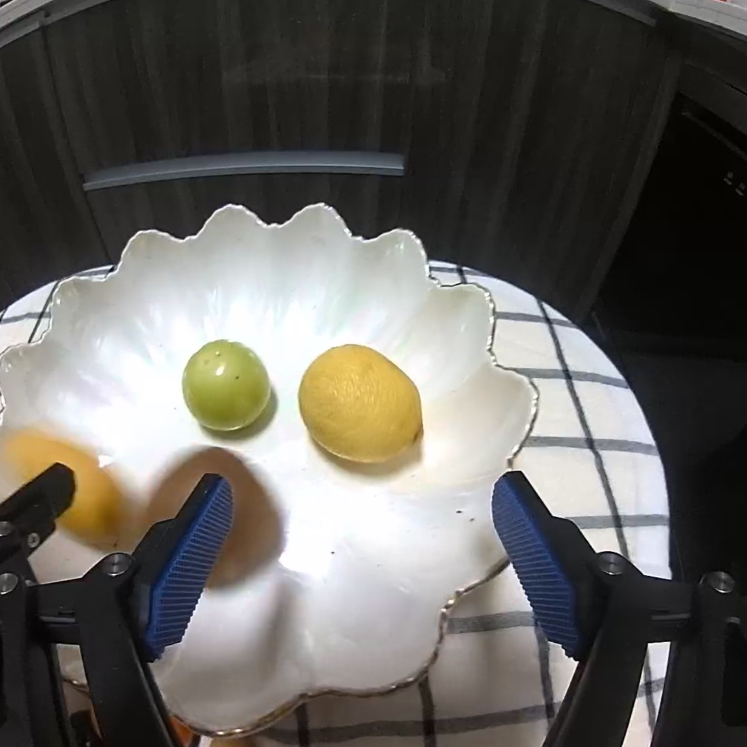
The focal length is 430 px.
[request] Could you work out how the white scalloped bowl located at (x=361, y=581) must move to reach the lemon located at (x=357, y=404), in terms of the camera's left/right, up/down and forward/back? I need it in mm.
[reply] 2 to the left, 82 up and 15 forward
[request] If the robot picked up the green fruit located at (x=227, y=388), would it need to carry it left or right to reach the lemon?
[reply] right
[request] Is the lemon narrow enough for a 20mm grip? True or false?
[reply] False
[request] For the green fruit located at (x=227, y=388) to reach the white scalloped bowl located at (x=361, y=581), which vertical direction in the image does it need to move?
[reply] down
